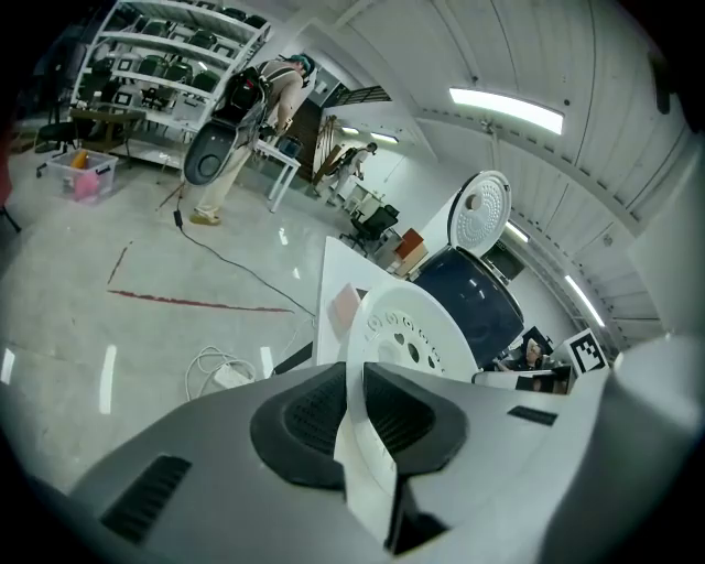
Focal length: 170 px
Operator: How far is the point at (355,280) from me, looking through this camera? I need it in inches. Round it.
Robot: 17 in
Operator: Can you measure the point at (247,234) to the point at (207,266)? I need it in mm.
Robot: 627 mm
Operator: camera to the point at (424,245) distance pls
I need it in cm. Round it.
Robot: 337 cm
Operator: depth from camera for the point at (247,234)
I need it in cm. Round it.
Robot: 144 cm
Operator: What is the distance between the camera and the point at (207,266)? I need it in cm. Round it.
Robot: 93 cm
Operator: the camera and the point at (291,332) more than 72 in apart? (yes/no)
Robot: no
